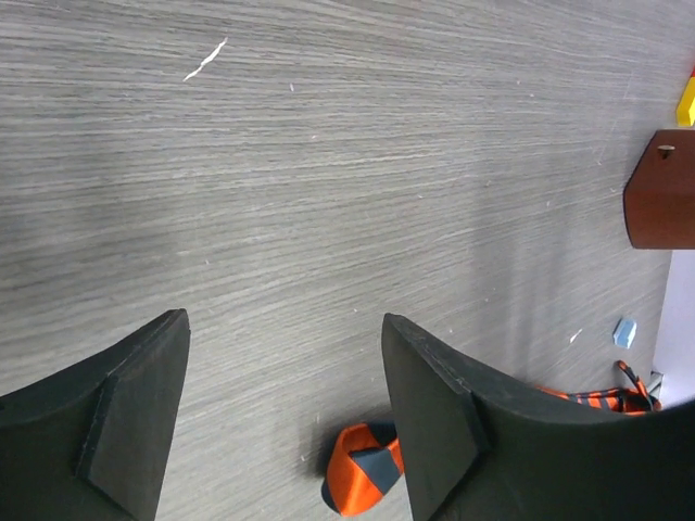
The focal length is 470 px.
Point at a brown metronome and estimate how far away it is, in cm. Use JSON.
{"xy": [689, 187], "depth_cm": 44.0}
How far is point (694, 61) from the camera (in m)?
0.534
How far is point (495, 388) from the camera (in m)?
0.083
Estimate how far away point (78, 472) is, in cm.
7.3
